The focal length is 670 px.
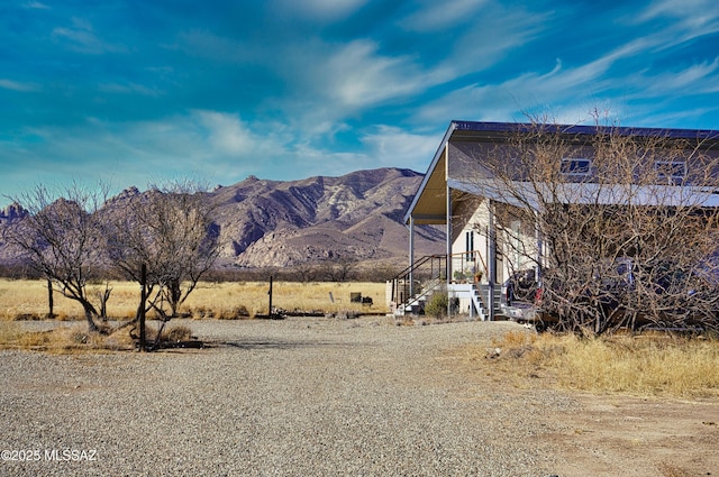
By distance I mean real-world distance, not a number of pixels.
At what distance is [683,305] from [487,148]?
35.1 ft

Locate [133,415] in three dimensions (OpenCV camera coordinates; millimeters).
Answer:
(-2708, 2124, 7961)

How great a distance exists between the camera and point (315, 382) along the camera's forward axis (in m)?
10.6

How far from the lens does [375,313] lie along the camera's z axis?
28531mm

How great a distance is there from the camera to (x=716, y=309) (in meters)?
13.0

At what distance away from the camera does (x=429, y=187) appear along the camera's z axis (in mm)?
25938

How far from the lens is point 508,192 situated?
13.9 metres

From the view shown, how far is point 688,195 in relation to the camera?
12.3 meters

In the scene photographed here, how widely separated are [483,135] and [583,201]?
962cm

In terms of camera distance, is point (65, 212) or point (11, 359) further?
point (65, 212)

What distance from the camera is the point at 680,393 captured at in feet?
30.8

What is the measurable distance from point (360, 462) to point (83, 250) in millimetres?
12898

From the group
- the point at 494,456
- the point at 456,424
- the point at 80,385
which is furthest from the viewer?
the point at 80,385

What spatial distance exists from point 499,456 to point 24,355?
10.9 m

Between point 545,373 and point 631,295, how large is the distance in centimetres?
249

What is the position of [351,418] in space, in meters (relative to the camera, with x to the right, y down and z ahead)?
(-0.10, 2.14, 7.92)

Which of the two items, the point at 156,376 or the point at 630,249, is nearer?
the point at 156,376

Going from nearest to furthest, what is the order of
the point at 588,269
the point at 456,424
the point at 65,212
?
the point at 456,424 → the point at 588,269 → the point at 65,212

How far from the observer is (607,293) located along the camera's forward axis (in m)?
12.3

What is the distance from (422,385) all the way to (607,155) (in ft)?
20.3

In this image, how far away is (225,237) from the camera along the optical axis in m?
25.3

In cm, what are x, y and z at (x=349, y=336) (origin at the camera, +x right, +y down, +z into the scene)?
(-27, 279, 1902)
